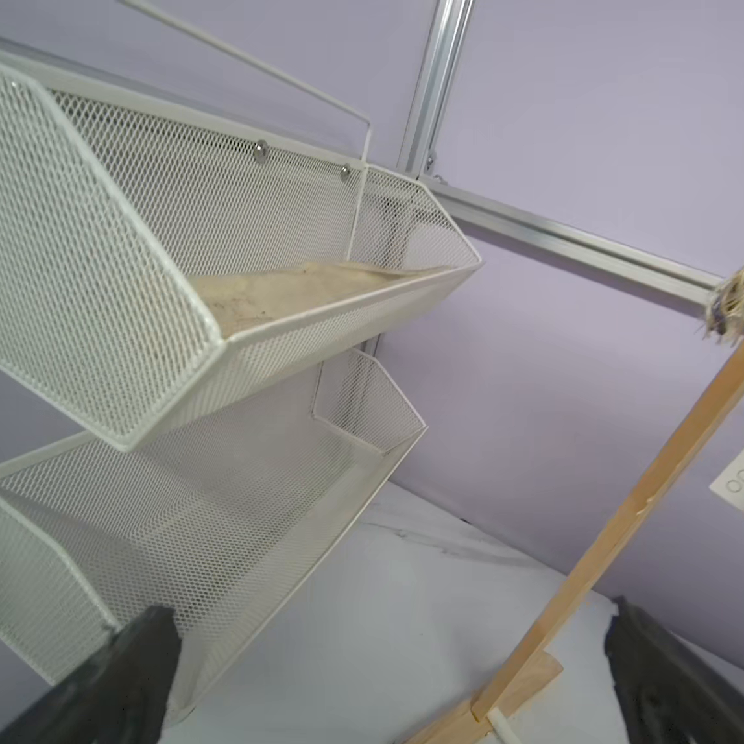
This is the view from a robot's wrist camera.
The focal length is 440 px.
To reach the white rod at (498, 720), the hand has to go right.
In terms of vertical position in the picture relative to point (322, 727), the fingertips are further up.
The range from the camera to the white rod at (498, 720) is 15.4 inches.
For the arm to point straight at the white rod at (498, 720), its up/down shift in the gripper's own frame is 13.4 inches down.
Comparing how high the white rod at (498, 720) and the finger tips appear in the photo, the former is lower.
